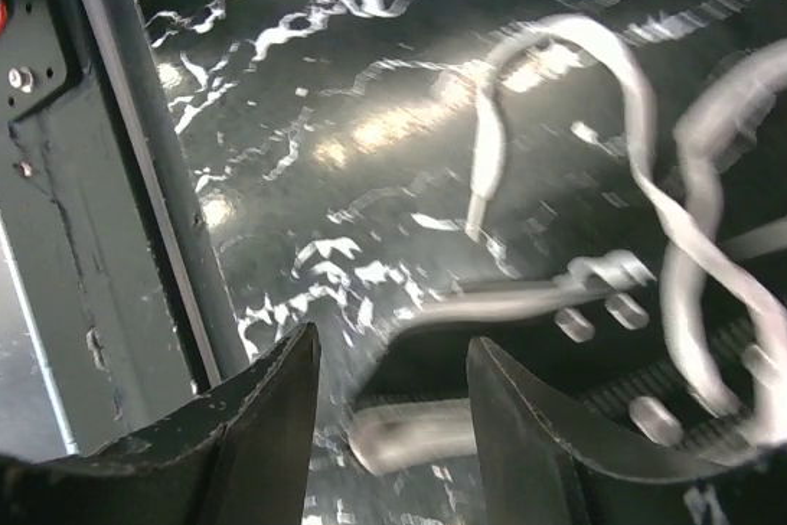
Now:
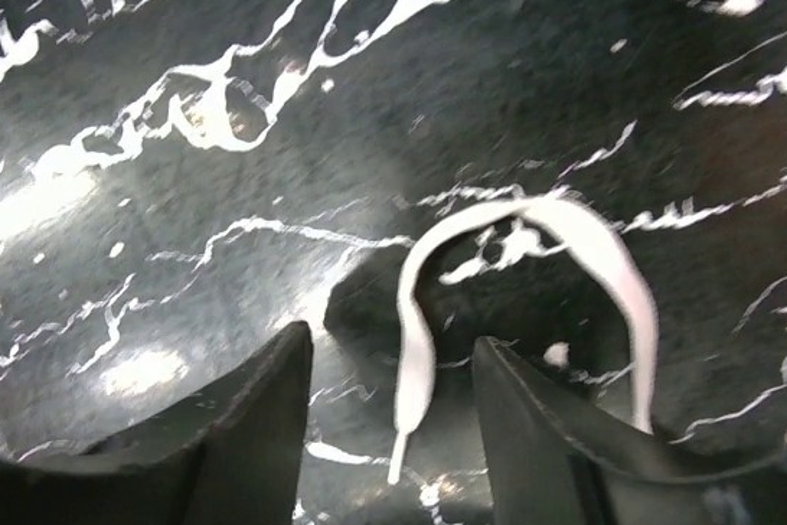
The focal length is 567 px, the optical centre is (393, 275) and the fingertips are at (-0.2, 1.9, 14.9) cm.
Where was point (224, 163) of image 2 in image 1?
[372, 26]
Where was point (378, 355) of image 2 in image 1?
[463, 143]
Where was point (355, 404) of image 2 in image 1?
[445, 180]
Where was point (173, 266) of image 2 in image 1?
[334, 98]
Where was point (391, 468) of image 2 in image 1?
[466, 225]
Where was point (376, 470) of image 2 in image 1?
[458, 229]
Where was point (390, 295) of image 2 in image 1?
[473, 100]
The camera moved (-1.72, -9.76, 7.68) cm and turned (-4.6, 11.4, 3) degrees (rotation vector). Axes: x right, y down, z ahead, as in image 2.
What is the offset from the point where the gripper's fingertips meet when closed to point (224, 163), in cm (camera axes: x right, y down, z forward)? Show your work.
Same point in image 1: (372, 26)
Lens distortion: small
Corrected for the turn = (372, 26) rotated by (4.6, -11.4, -3) degrees = (238, -35)
Parallax in y = -35 - 163 = -198 px
Pixels from centre = -35 - 275 = -310 px
Depth = (focal length * move down - pixels from centre * move ahead) / parallax = (567 * (-9.76) - (-310) * 7.68) / (-198) = (-5533.92 - (-2380.8)) / (-198) = -3153.12 / (-198) = 15.9 cm
Right of the camera = (x - centre x) * depth / focal length = (224 - 393) * 15.9 / 567 = -4.7 cm
Down from the camera = (y - centre y) * depth / focal length = (163 - 275) * 15.9 / 567 = -3.1 cm
From the fingertips = (right, down, depth) - fingertips = (-4.7, -3.1, 15.9) - (-0.2, 1.9, 14.9) = (-4.5, -5.0, 1.0) cm
Between the fingers? no
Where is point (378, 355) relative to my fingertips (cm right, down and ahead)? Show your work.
Same point in image 1: (463, 143)
Lens distortion: small
Corrected for the turn = (463, 143) rotated by (4.6, -11.4, -3) degrees = (342, 94)
Parallax in y = 94 - 355 = -261 px
Pixels from centre = 94 - 275 = -181 px
Depth = (focal length * move down - pixels from centre * move ahead) / parallax = (567 * (-9.76) - (-181) * 7.68) / (-261) = (-5533.92 - (-1390.08)) / (-261) = -4143.84 / (-261) = 15.9 cm
Right of the camera = (x - centre x) * depth / focal length = (378 - 393) * 15.9 / 567 = -0.4 cm
Down from the camera = (y - centre y) * depth / focal length = (355 - 275) * 15.9 / 567 = 2.2 cm
From the fingertips = (right, down, depth) - fingertips = (-0.4, 2.2, 15.9) - (-0.2, 1.9, 14.9) = (-0.2, 0.3, 1.0) cm
Between the fingers? yes
